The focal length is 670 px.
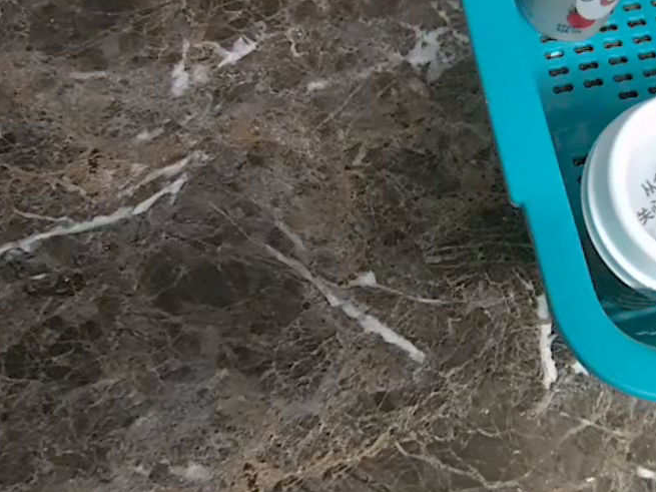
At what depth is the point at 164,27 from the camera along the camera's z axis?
352 millimetres

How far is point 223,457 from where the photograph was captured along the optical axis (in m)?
0.284

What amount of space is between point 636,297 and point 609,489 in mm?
76

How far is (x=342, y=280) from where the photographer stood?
0.300m

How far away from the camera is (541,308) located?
281 millimetres

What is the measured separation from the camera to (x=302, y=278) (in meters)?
0.303

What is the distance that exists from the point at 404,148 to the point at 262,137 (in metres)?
0.064

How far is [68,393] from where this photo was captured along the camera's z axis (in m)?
0.303

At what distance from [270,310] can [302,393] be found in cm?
3.7

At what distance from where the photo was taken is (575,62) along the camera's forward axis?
1.022 ft

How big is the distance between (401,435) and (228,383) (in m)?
0.074

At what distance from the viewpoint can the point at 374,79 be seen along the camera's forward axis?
1.076 feet

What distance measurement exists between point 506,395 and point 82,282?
0.184 metres

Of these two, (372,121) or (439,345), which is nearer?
(439,345)

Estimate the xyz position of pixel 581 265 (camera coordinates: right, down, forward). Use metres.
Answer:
(0.072, 0.005, 0.179)

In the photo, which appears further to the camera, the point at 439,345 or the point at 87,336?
the point at 87,336

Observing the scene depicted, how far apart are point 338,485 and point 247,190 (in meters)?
0.127

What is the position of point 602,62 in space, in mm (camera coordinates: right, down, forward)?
(134, -84, 309)

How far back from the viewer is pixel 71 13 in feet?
1.187

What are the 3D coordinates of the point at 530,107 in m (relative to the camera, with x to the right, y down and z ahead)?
(0.061, -0.039, 0.196)
